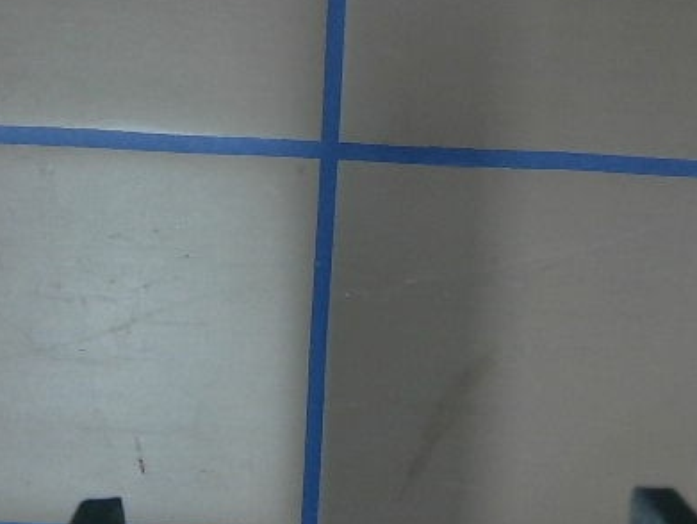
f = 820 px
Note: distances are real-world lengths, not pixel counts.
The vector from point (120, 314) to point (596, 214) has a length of eleven inches.
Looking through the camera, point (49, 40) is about seventeen inches away.
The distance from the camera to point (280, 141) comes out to eighteen inches.
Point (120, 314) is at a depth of nineteen inches.
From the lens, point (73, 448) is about nineteen inches away.
